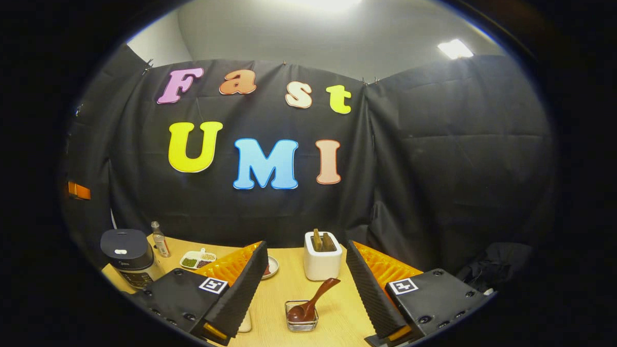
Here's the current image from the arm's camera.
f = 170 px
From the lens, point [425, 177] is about 0.770 metres away.
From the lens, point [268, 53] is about 1.001 metres away.
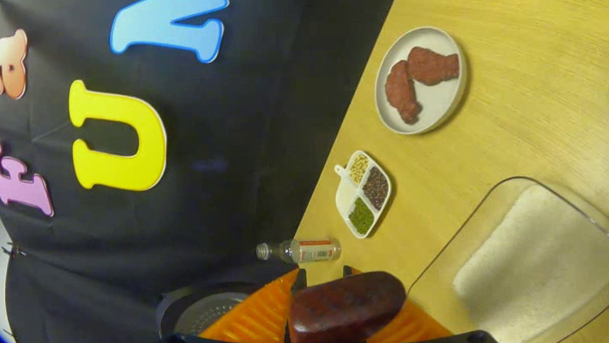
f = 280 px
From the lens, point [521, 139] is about 0.248 metres away.
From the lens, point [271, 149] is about 0.738 metres away.
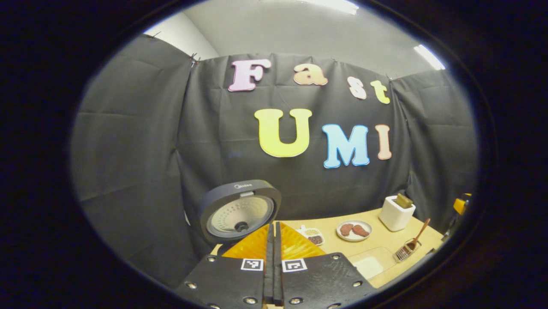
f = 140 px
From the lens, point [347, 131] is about 0.852 metres away.
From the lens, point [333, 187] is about 0.873 metres away.
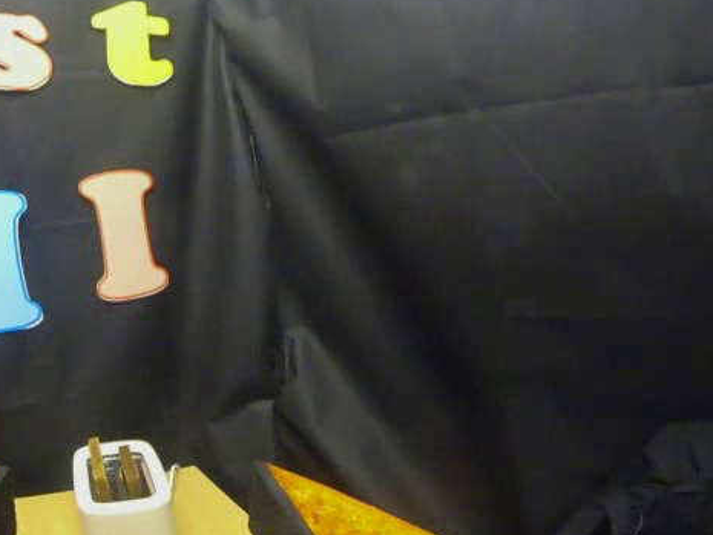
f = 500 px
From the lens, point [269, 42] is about 1.143 metres away.
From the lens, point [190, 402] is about 1.054 metres away.
